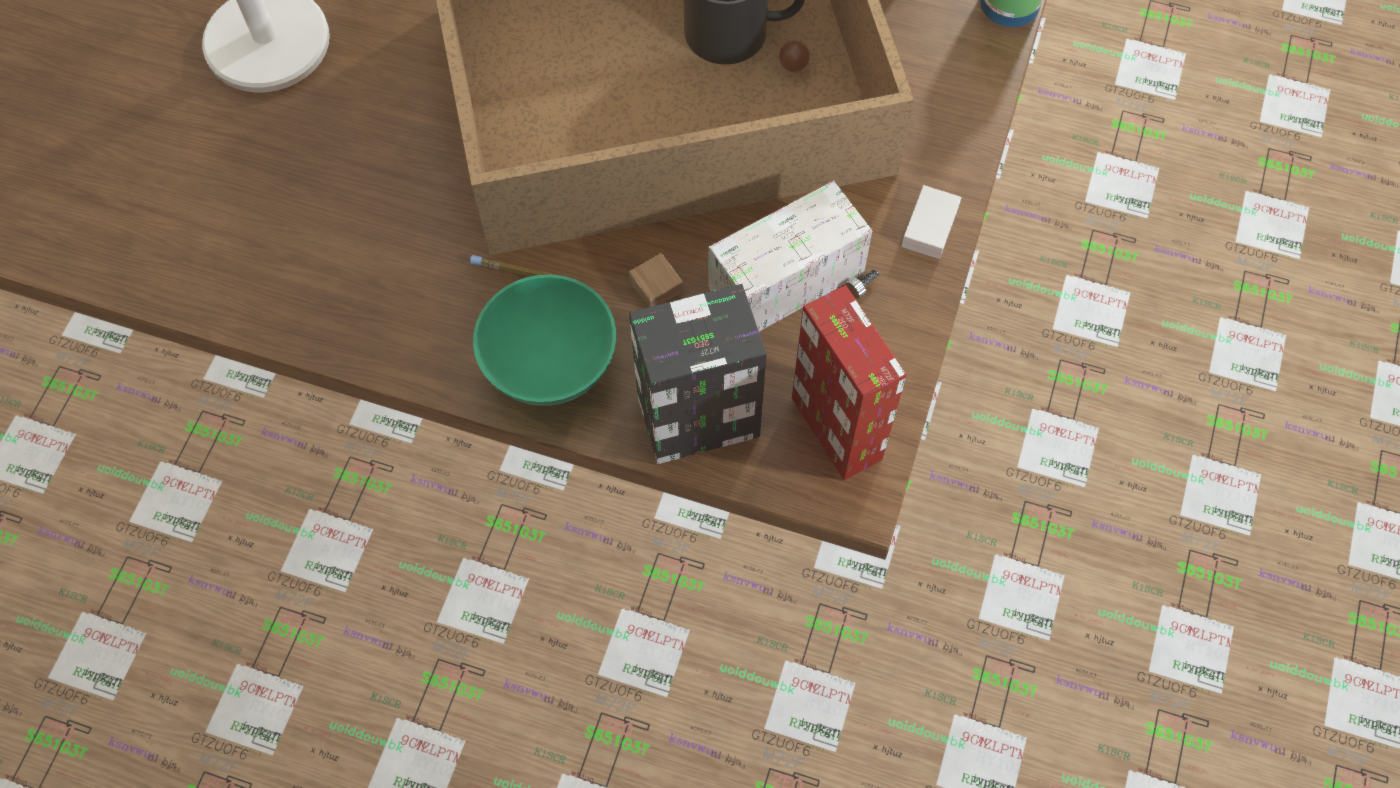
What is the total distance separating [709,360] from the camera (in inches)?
45.18

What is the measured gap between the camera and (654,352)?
1.151 m

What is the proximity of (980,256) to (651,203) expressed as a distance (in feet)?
3.518

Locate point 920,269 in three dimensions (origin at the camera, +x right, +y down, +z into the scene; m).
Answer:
(0.207, -0.117, 1.371)

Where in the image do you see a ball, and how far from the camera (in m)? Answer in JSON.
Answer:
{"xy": [794, 56], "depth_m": 1.438}

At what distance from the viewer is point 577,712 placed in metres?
2.015

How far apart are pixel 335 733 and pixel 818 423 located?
1046 millimetres

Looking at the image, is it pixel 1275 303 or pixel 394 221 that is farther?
pixel 1275 303

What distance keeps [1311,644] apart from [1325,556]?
13.6 cm

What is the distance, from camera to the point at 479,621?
2070 millimetres

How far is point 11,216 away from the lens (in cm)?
140.0

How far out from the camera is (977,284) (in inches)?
90.33

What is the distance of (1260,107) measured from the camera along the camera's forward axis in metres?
2.433

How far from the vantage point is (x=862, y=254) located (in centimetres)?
133.0

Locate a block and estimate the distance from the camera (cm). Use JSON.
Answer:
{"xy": [656, 281], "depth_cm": 134.4}

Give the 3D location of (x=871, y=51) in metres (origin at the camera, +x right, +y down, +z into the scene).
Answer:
(0.162, -0.323, 1.378)

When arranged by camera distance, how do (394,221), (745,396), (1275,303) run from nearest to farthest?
(745,396) < (394,221) < (1275,303)

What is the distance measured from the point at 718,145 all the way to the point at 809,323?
0.228 m

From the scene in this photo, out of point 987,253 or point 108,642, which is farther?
point 987,253
